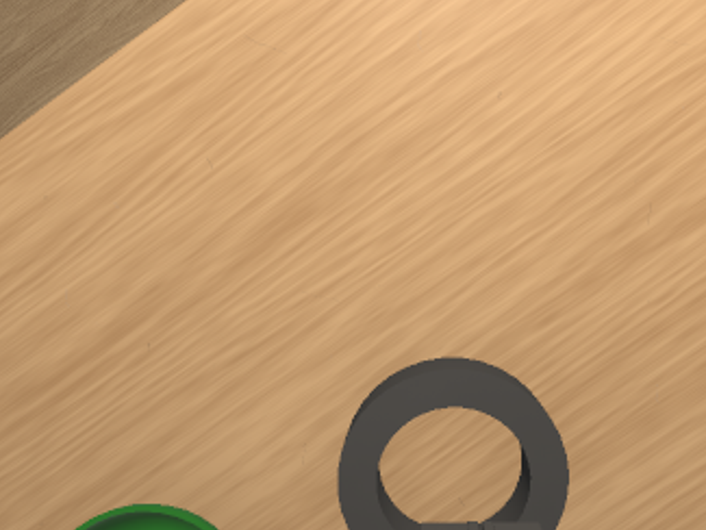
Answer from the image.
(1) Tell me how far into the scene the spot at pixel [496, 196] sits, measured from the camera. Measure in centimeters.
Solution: 28.6 cm
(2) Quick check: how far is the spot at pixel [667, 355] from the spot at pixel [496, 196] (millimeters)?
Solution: 123 mm
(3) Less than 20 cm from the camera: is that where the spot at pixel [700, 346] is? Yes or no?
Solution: no
